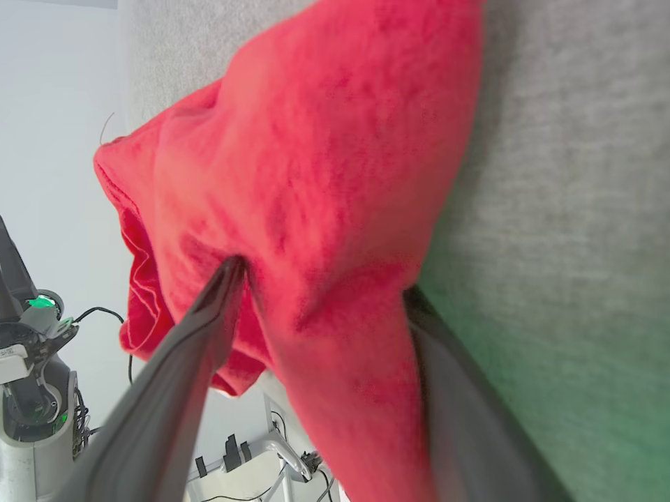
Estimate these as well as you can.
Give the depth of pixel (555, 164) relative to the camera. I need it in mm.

Maybe 66 millimeters.

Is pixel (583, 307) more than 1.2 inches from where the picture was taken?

yes

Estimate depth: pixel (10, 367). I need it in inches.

About 8.8 inches.

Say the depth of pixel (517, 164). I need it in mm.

That's 71 millimeters.

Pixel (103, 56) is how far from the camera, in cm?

It's roughly 73.2 centimeters from the lens.

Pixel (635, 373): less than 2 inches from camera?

no

